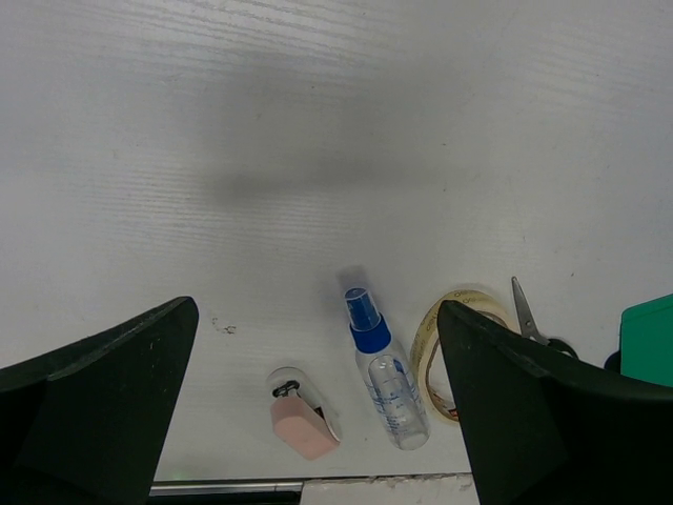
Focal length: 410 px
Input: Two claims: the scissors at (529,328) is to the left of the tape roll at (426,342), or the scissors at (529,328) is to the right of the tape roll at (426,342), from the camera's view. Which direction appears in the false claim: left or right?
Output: Left.
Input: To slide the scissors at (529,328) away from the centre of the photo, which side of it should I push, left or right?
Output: Left.
